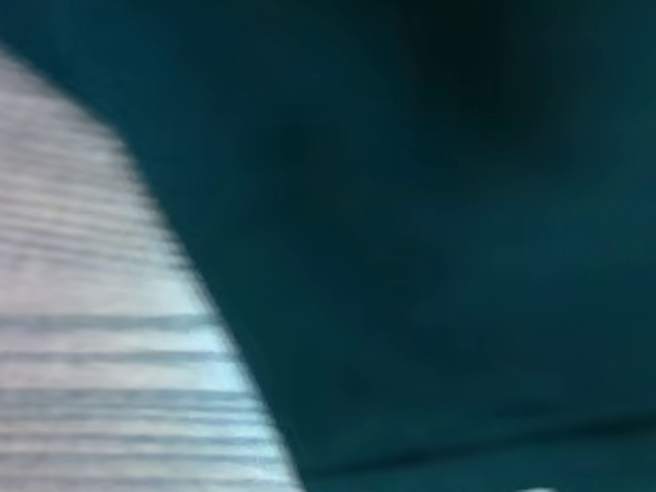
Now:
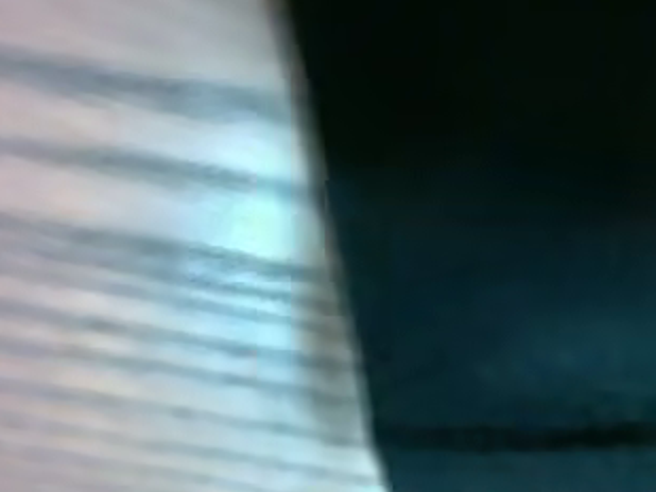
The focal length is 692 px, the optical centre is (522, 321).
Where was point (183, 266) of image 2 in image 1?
[184, 401]
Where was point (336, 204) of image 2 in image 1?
[255, 360]
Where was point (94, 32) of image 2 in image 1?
[127, 301]
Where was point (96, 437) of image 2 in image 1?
out of view
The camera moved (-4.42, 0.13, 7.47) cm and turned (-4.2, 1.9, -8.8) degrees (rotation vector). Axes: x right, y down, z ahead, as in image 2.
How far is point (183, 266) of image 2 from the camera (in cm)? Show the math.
In image 1: (184, 401)
Lens distortion: small
With the camera's turn undone = (184, 401) rotated by (4.2, -1.9, 8.8) degrees = (152, 296)
Disparity in x = 152 - 183 = -31 px
Pixels from centre = 152 - 522 = -370 px
Depth = (focal length × move right - pixels from centre × move ahead) / disparity = (692 × (-4.42) - (-370) × 7.47) / (-31) = (-3058.64 - (-2763.9)) / (-31) = -294.74 / (-31) = 9.5 cm
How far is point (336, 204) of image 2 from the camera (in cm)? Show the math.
In image 1: (255, 360)
Lens distortion: small
With the camera's turn undone = (255, 360) rotated by (4.2, -1.9, 8.8) degrees = (229, 266)
Disparity in x = 229 - 336 = -107 px
Pixels from centre = 229 - 522 = -293 px
Depth = (focal length × move right - pixels from centre × move ahead) / disparity = (692 × (-4.42) - (-293) × 7.47) / (-107) = (-3058.64 - (-2188.71)) / (-107) = -869.93 / (-107) = 8.1 cm
